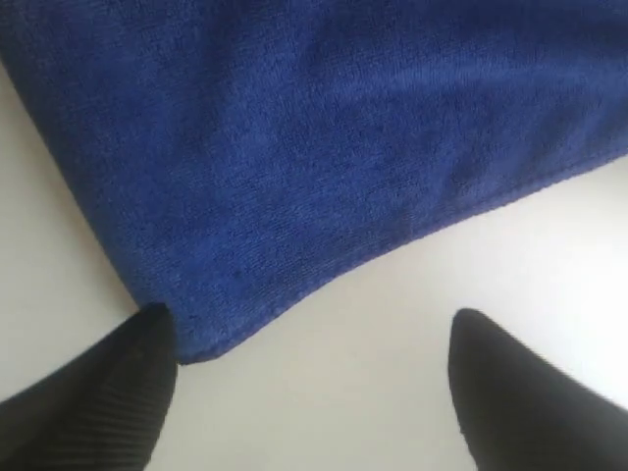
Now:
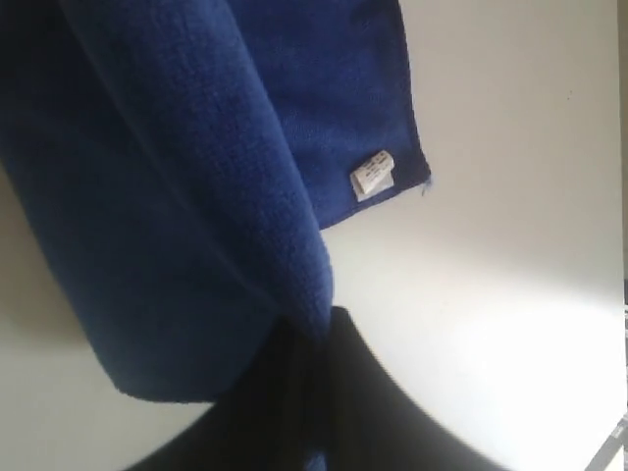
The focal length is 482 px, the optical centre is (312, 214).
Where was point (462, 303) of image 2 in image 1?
out of view
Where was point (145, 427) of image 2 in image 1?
[355, 293]
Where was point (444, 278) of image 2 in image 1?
out of view
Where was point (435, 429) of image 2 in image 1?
on the gripper
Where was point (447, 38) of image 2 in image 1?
out of view
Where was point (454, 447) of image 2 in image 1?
on the gripper
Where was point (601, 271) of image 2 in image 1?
out of view
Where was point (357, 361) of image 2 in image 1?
on the gripper
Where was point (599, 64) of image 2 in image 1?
out of view
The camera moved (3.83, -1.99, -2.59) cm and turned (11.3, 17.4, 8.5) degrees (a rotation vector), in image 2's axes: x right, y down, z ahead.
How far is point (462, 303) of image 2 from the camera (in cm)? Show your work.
In image 1: out of view, so can't triangulate
Estimated depth ≈ 34.5 cm
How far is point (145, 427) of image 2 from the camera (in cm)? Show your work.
In image 1: (355, 293)
Lens distortion: small
With the camera's turn undone = (355, 293) rotated by (-11.3, -17.4, -8.5) degrees = (225, 401)
Shift in x = 225 − 145 = 80 px
Pixels from centre = 225 − 312 = -87 px
Depth = (focal length × move right − pixels from centre × move ahead) / shift = (482 × 3.83 − (-87) × (-2.59)) / 80 = (1846.06 − 225.33) / 80 = 1620.73 / 80 = 20.3 cm
